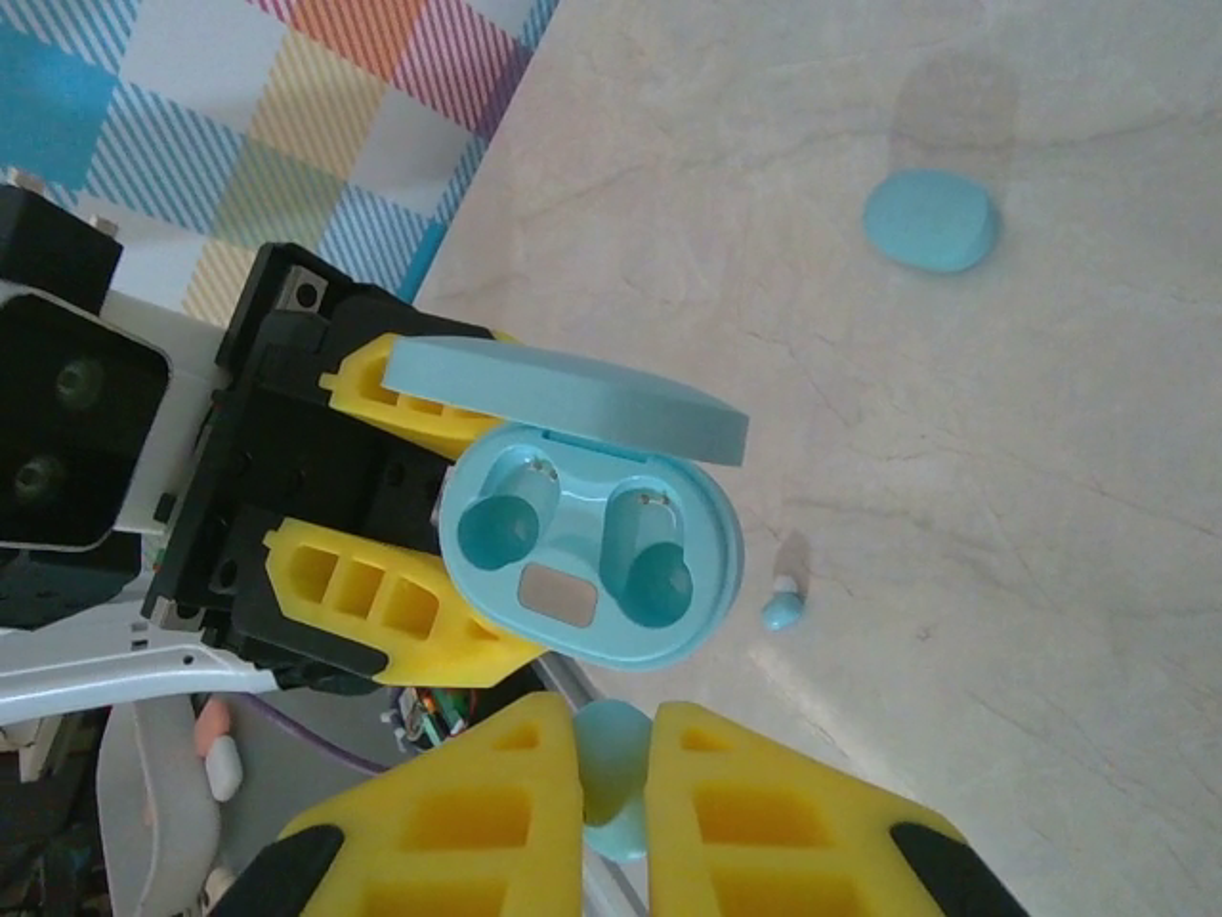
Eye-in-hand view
Operator: Which side of the small blue earbud at [615, 755] would I tap, right or left as seen in the image, to move it farther from the light blue oval disc?
Robot: right
Operator: If a horizontal line sweeps down the photo from its top edge, which would it touch first, the light blue oval disc or the small blue earbud at [615, 755]?
Robot: the light blue oval disc
Operator: From the camera's angle, does the light blue oval disc head right if it's pushed at the small blue earbud at [615, 755]?
Robot: no
